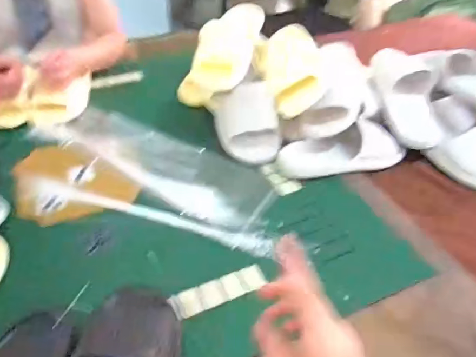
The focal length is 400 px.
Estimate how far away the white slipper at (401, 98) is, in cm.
83.9
